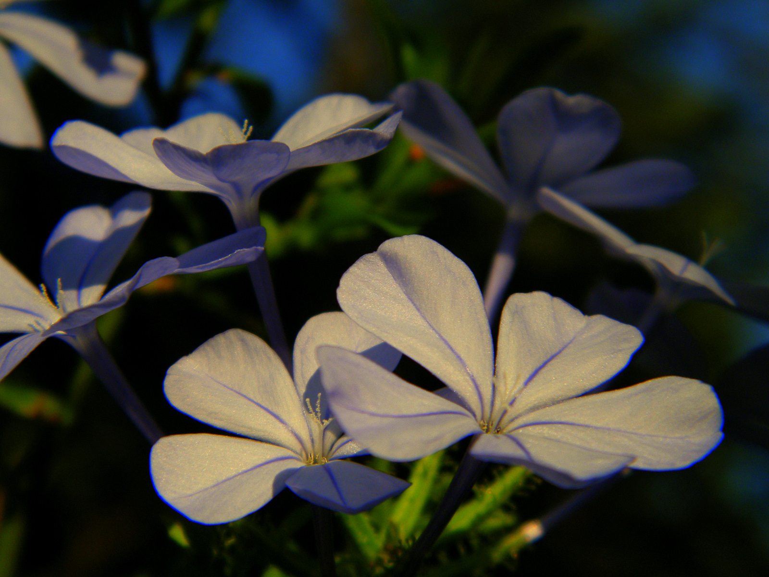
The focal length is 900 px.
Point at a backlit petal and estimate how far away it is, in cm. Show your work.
Position in the image: (633, 423)
Edge pixels: (505, 431), (722, 420)
Size in pixels = √((722 − 505)² + (431 − 420)²) = 217 px
True size ≈ 1.4 cm
Depth = focal length × true size ÷ size in pixels = 900 × 1.4 ÷ 217 = 5.8 cm
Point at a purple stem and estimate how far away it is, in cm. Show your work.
Position in the image: (112, 378)
Edge pixels: (77, 329), (157, 439)
Size in pixels = √((157 − 77)² + (439 − 329)²) = 136 px
True size ≈ 1.0 cm
Depth = focal length × true size ÷ size in pixels = 900 × 1.0 ÷ 136 = 6.6 cm
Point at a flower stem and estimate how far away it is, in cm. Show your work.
Position in the image: (552, 518)
Edge pixels: (492, 555), (627, 469)
Size in pixels = √((627 − 492)² + (555 − 469)²) = 160 px
True size ≈ 1.3 cm
Depth = focal length × true size ÷ size in pixels = 900 × 1.3 ÷ 160 = 7.3 cm
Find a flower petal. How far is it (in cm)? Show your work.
Position in the image: (168, 265)
Edge pixels: (45, 332), (264, 232)
Size in pixels = √((264 − 45)² + (332 − 232)²) = 241 px
True size ≈ 1.6 cm
Depth = focal length × true size ÷ size in pixels = 900 × 1.6 ÷ 241 = 6.0 cm
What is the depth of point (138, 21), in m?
0.095
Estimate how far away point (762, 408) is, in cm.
7.7
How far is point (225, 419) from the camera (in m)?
0.061
